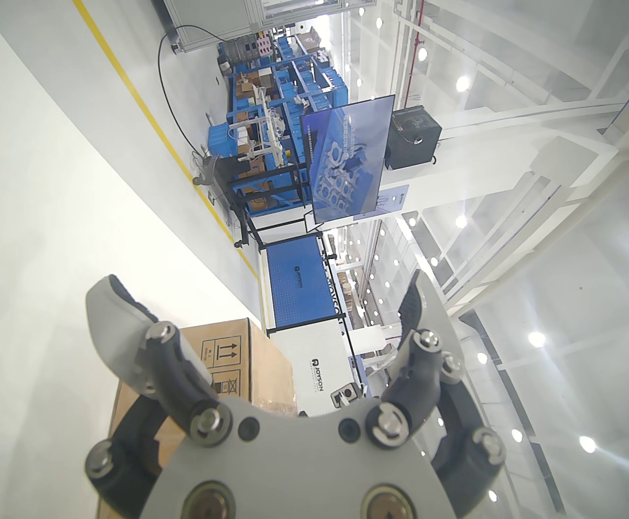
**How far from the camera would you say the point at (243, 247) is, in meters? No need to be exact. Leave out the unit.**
3.2

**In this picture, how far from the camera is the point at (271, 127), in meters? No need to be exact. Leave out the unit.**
2.5

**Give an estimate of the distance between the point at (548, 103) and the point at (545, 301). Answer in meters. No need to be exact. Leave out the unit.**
2.9

